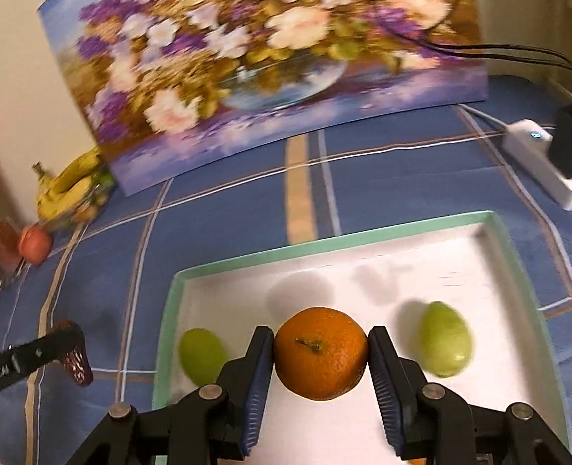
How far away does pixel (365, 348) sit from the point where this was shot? 107 mm.
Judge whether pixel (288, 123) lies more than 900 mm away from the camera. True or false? False.
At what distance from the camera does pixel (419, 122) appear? 352 mm.
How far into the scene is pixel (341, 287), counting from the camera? 248 mm.
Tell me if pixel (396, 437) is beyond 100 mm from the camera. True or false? False.
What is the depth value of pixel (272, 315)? 253 mm.
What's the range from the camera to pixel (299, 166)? 360 mm.
